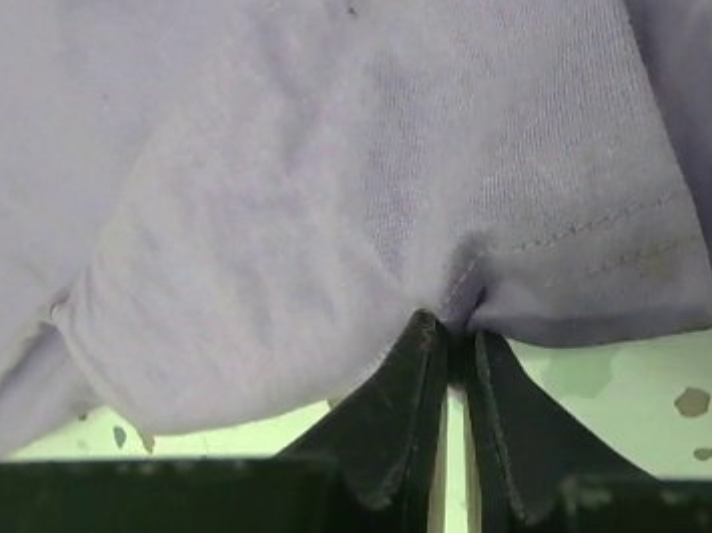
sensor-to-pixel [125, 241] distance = 23.2 centimeters
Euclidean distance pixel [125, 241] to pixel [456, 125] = 11.9 centimeters
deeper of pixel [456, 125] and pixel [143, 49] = pixel [143, 49]
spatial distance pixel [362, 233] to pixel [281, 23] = 4.9 centimeters
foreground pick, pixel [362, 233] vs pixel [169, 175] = pixel [362, 233]
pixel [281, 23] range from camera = 17.3 centimeters
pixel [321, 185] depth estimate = 17.6 centimeters
